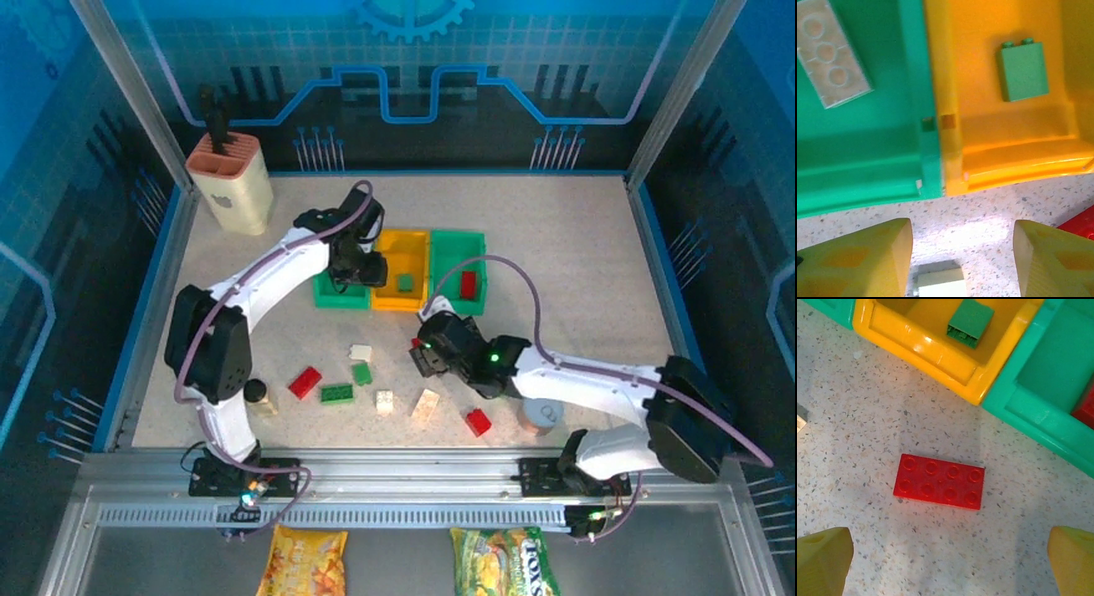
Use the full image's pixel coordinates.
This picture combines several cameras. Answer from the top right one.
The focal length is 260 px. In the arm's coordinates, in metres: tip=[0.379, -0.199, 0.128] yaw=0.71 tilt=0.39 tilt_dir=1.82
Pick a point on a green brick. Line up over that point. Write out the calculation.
Green brick: at (1022, 69)
Going straight down, the gripper lands at: (944, 184)
Offset right in the image: about 0.061 m
Offset up in the image: about 0.073 m
Image right, in the arm's axes = (cos(yaw), sin(yaw)) = (cos(0.71), sin(0.71)) = (0.758, 0.652)
Image up, in the arm's axes = (-sin(yaw), cos(yaw)) = (-0.652, 0.758)
Move = offset right * image right + offset up * image up = 0.061 * (0.758, 0.652) + 0.073 * (-0.652, 0.758) = (-0.001, 0.095) m
Target = tip + move = (0.379, -0.199) + (-0.001, 0.095) = (0.378, -0.104) m
Distance to move = sqrt((-0.001)^2 + 0.095^2) = 0.095 m
Lined up before moving (within 0.02 m)? 0.095 >= 0.02, so no
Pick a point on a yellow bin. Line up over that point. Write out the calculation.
Yellow bin: at (1011, 153)
Going straight down, the gripper lands at: (944, 184)
Offset right in the image: about 0.050 m
Offset up in the image: about 0.014 m
Image right, in the arm's axes = (cos(yaw), sin(yaw)) = (cos(0.71), sin(0.71)) = (0.758, 0.652)
Image up, in the arm's axes = (-sin(yaw), cos(yaw)) = (-0.652, 0.758)
Move = offset right * image right + offset up * image up = 0.050 * (0.758, 0.652) + 0.014 * (-0.652, 0.758) = (0.029, 0.043) m
Target = tip + move = (0.379, -0.199) + (0.029, 0.043) = (0.408, -0.156) m
Distance to move = sqrt(0.029^2 + 0.043^2) = 0.052 m
Lined up before moving (within 0.02 m)? 0.052 >= 0.02, so no
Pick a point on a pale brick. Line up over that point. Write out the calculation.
Pale brick: at (939, 282)
Going straight down, the gripper lands at: (944, 184)
Offset right in the image: about -0.001 m
Offset up in the image: about -0.096 m
Image right, in the arm's axes = (cos(yaw), sin(yaw)) = (cos(0.71), sin(0.71)) = (0.758, 0.652)
Image up, in the arm's axes = (-sin(yaw), cos(yaw)) = (-0.652, 0.758)
Move = offset right * image right + offset up * image up = -0.001 * (0.758, 0.652) + (-0.096) * (-0.652, 0.758) = (0.062, -0.073) m
Target = tip + move = (0.379, -0.199) + (0.062, -0.073) = (0.441, -0.272) m
Distance to move = sqrt(0.062^2 + (-0.073)^2) = 0.096 m
Lined up before moving (within 0.02 m)? 0.096 >= 0.02, so no
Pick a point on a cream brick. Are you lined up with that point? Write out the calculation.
Cream brick: at (822, 59)
Going straight down, the gripper lands at: (944, 184)
Offset right in the image: about -0.073 m
Offset up in the image: about 0.076 m
Image right, in the arm's axes = (cos(yaw), sin(yaw)) = (cos(0.71), sin(0.71)) = (0.758, 0.652)
Image up, in the arm's axes = (-sin(yaw), cos(yaw)) = (-0.652, 0.758)
Move = offset right * image right + offset up * image up = -0.073 * (0.758, 0.652) + 0.076 * (-0.652, 0.758) = (-0.105, 0.010) m
Target = tip + move = (0.379, -0.199) + (-0.105, 0.010) = (0.274, -0.189) m
Distance to move = sqrt((-0.105)^2 + 0.010^2) = 0.105 m
Lined up (within 0.02 m)? 0.105 >= 0.02, so no
